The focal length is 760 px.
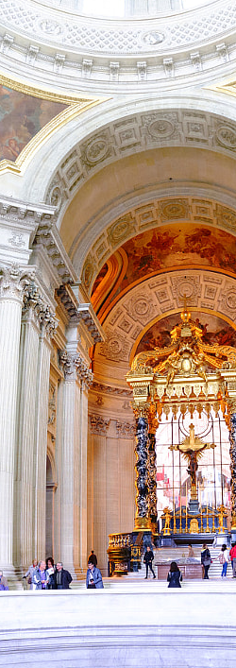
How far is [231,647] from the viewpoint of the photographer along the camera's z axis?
9453 mm

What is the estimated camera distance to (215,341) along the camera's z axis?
2758 centimetres

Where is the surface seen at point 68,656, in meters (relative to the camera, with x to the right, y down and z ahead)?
(-0.64, 4.19, 9.81)

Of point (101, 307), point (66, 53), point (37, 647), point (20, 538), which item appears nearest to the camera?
point (37, 647)

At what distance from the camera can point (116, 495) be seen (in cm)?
2560

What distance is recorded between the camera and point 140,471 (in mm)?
25551

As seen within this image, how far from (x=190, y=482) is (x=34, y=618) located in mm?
15702

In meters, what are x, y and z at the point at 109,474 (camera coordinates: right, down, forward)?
(-0.30, 4.79, 25.75)

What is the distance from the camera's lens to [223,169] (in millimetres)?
20573

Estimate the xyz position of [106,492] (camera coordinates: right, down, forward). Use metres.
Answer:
(-0.39, 5.34, 25.50)

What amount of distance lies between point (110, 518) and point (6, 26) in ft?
50.2

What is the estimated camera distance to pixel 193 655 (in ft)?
31.5

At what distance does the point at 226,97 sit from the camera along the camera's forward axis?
1783 cm

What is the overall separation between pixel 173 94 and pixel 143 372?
35.0 feet

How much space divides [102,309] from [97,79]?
8.96 metres

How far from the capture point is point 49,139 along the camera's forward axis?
17.7 metres

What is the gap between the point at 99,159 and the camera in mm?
19477

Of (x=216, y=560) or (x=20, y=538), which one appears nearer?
(x=20, y=538)

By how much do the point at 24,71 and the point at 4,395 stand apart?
7621mm

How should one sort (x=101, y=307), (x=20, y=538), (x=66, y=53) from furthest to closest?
1. (x=101, y=307)
2. (x=66, y=53)
3. (x=20, y=538)

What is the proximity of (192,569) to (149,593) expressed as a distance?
994cm

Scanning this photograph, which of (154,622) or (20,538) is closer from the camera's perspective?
(154,622)

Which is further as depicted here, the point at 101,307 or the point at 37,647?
the point at 101,307
